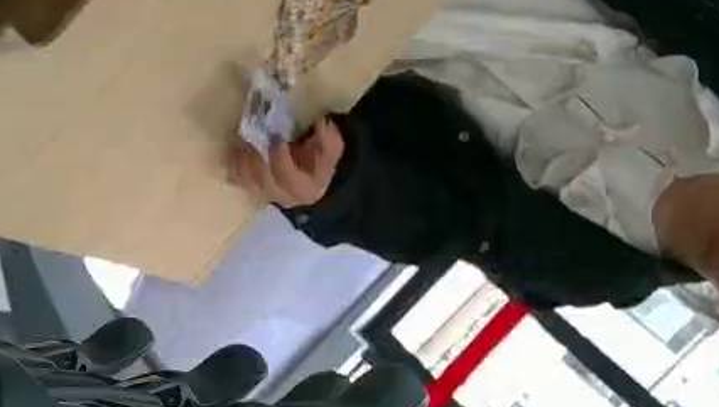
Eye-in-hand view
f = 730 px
Can you tell me which is farther away, the spot at 174,217 or the spot at 145,294? the spot at 145,294
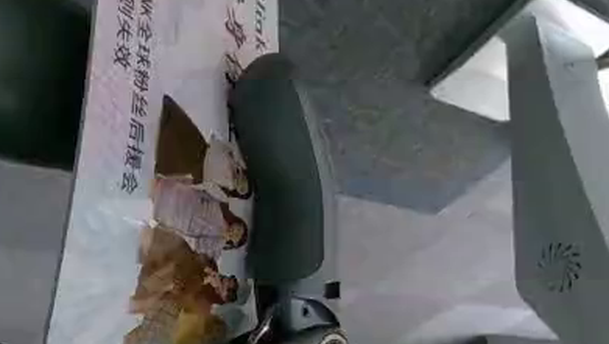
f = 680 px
Can you tell me which is farther away, the spot at 486,30 or the spot at 435,215? the spot at 435,215
